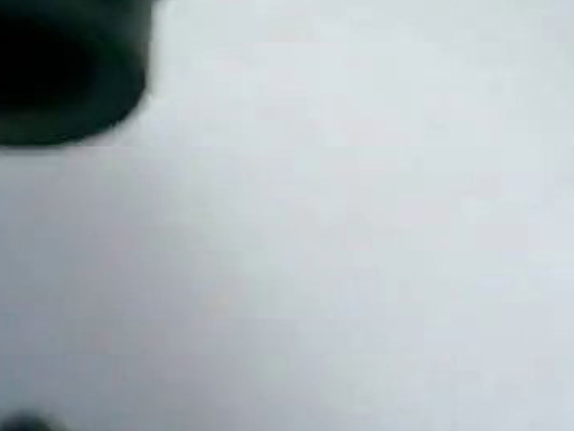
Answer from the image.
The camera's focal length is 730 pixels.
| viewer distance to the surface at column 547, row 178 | 14.3 cm |
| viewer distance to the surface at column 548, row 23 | 12.9 cm |
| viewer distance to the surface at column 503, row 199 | 14.6 cm |
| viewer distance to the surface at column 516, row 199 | 14.6 cm |
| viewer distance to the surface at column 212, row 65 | 14.0 cm |
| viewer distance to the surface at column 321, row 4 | 13.3 cm |
